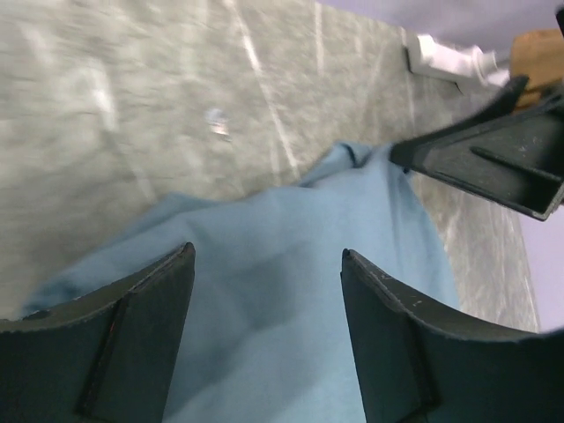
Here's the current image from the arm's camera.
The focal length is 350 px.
- Is the cloth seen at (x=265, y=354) inside 7 centimeters of the manipulator's finger tips?
A: No B: Yes
- B
